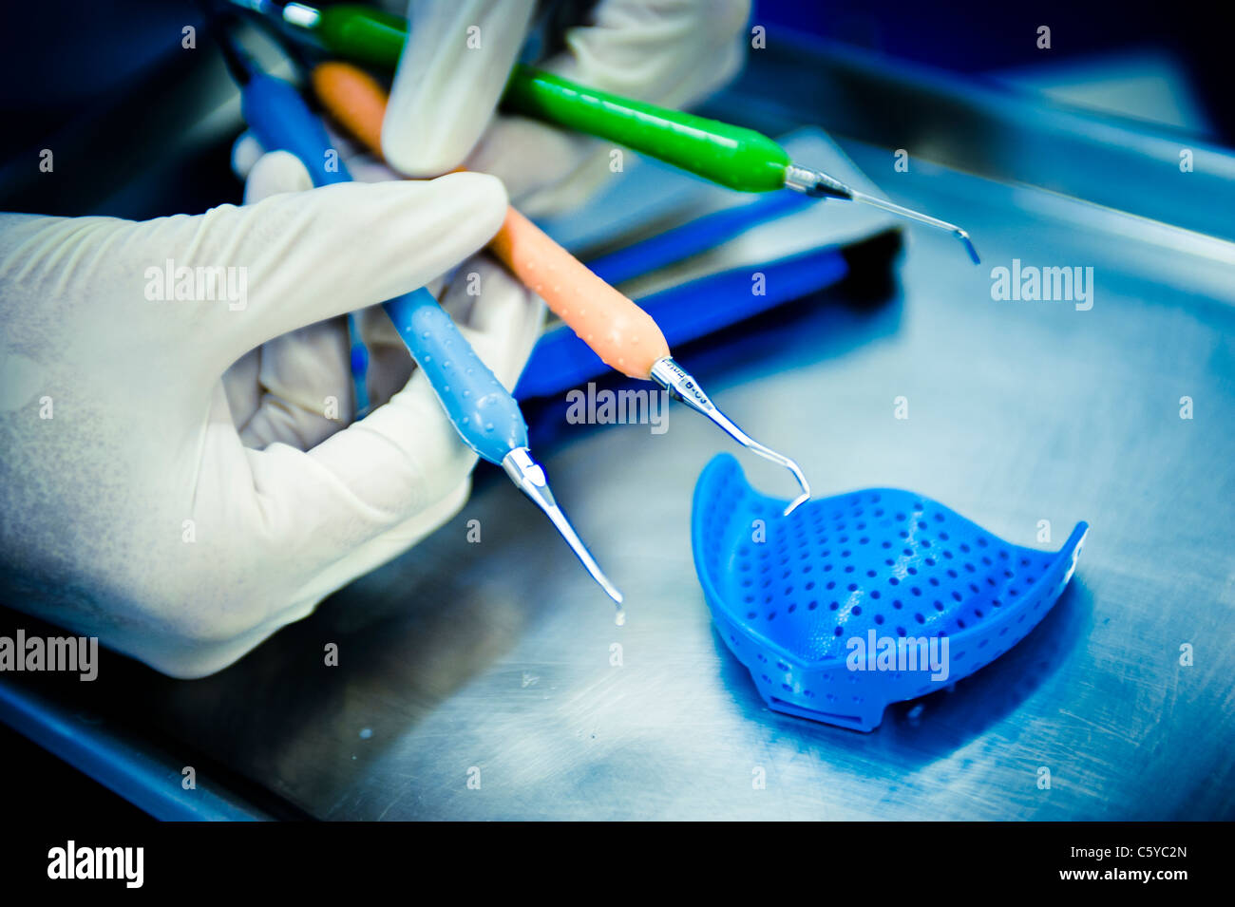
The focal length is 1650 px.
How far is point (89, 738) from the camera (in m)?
0.329
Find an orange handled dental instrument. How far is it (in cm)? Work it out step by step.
Position in the image: (557, 276)
Endpoints: (316, 69), (809, 495)
Apparent size = √((809 − 316)² + (495 − 69)²) = 652 px
True size ≈ 13.4 cm
Depth = focal length × true size ÷ apparent size = 1650 × 13.4 ÷ 652 = 33.9 cm
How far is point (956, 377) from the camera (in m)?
0.386
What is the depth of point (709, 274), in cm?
39.5
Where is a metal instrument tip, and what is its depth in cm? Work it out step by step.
Position in the image: (848, 194)
Endpoints: (787, 172), (977, 251)
Apparent size = √((977 − 787)² + (251 − 172)²) = 206 px
True size ≈ 4.3 cm
Depth = focal length × true size ÷ apparent size = 1650 × 4.3 ÷ 206 = 34.4 cm
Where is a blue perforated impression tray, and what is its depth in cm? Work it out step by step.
Position in the image: (861, 595)
Endpoints: (702, 576), (1046, 610)
Apparent size = √((1046 − 702)² + (610 − 576)²) = 346 px
True size ≈ 6.7 cm
Depth = focal length × true size ÷ apparent size = 1650 × 6.7 ÷ 346 = 32.0 cm
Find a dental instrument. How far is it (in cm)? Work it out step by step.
Position in the image: (415, 312)
Endpoints: (222, 31), (617, 604)
Apparent size = √((617 − 222)² + (604 − 31)²) = 696 px
True size ≈ 13.8 cm
Depth = focal length × true size ÷ apparent size = 1650 × 13.8 ÷ 696 = 32.7 cm
